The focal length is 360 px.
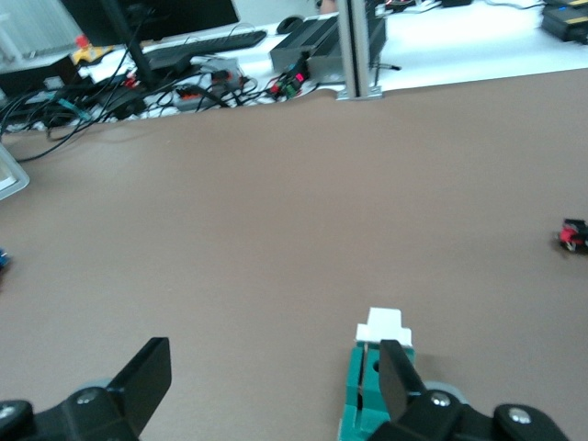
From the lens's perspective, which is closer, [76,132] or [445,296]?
[445,296]

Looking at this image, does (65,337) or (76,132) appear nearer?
(65,337)

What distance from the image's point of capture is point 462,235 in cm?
36.9

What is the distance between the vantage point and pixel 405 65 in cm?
75.2

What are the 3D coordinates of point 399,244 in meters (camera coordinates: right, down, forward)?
(0.108, 0.021, 0.376)

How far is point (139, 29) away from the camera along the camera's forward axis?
942mm

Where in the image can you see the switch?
(376, 390)

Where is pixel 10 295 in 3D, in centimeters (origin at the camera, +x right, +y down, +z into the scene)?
(-35.9, 8.9, 44.3)

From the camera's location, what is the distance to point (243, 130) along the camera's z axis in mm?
652

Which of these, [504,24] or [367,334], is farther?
[504,24]

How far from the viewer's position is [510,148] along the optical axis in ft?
1.50

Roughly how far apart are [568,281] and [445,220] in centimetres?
12.2

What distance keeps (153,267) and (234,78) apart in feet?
1.83

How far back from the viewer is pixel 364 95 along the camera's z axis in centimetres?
63.6

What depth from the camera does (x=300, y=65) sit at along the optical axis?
0.75 metres

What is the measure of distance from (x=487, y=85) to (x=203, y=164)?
492 mm

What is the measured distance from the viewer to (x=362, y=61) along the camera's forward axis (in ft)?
1.96

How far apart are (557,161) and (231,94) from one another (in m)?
0.63
